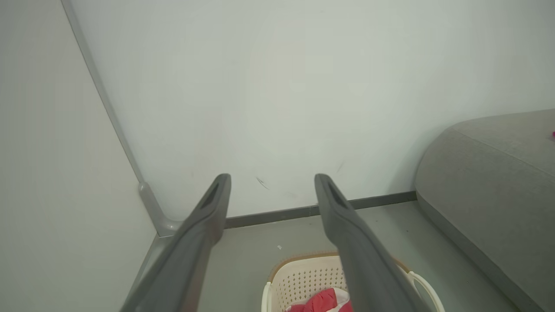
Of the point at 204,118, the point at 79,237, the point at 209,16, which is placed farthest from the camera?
the point at 204,118

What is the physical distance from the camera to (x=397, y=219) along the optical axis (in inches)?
27.61

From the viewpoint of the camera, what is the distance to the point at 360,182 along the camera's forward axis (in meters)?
0.711

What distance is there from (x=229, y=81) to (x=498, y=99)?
2.575 feet

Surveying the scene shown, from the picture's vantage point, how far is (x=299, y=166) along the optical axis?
0.653 meters

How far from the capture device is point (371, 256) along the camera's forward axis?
2.46 inches

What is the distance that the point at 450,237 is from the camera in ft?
1.884

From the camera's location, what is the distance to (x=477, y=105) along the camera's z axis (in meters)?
0.605

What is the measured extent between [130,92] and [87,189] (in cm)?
23.7

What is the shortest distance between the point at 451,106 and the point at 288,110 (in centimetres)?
47.8

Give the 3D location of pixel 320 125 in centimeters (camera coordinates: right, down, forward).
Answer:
(12.2, -6.9, 59.5)

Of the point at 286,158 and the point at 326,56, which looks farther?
the point at 286,158

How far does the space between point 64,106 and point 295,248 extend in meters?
0.635

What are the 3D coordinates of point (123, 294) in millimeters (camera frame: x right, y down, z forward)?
(-342, 323, 451)

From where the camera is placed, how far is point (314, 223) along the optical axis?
2.327 feet

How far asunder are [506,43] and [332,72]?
0.483 metres

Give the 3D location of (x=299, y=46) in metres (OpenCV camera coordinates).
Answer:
(0.053, -0.243, 0.493)

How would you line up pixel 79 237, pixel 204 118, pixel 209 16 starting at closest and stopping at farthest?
pixel 79 237 < pixel 209 16 < pixel 204 118

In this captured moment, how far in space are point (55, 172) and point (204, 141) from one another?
304 mm

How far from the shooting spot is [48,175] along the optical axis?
12.77 inches

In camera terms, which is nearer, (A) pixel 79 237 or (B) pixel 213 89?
(A) pixel 79 237

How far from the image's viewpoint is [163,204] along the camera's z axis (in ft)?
2.132

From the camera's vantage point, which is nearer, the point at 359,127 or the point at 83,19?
the point at 83,19
